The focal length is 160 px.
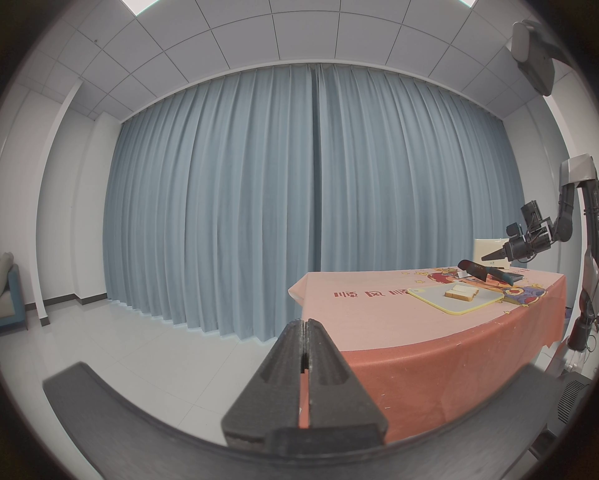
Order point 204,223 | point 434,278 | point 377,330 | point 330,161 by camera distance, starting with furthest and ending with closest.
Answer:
point 204,223, point 330,161, point 434,278, point 377,330

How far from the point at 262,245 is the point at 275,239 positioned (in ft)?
0.363

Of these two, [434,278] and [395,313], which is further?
[434,278]

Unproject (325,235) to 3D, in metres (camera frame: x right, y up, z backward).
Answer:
(0.201, 0.019, -1.211)

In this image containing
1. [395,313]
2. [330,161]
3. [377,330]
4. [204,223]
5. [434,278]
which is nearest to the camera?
[377,330]

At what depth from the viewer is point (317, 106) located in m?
1.270

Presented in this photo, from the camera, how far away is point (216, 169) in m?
1.331

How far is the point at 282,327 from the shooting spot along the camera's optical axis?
1.242 meters

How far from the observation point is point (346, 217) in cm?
121.4

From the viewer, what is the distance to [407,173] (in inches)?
46.97

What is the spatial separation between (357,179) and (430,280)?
1002 millimetres

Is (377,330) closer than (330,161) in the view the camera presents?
Yes

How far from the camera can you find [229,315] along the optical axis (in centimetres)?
133.9

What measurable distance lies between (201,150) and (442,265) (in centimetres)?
253.0

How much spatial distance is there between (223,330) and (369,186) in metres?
1.812

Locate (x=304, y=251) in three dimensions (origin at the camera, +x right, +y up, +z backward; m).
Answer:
(0.039, -0.102, -1.224)

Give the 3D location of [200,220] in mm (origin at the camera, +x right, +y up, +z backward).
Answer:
(-882, 157, -1312)

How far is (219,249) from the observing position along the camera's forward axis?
130.2 centimetres

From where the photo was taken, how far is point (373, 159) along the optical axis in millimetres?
1206

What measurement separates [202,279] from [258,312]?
0.593m

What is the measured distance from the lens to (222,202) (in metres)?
1.306

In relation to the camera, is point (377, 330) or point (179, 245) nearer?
point (377, 330)

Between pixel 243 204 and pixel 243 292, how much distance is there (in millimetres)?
744
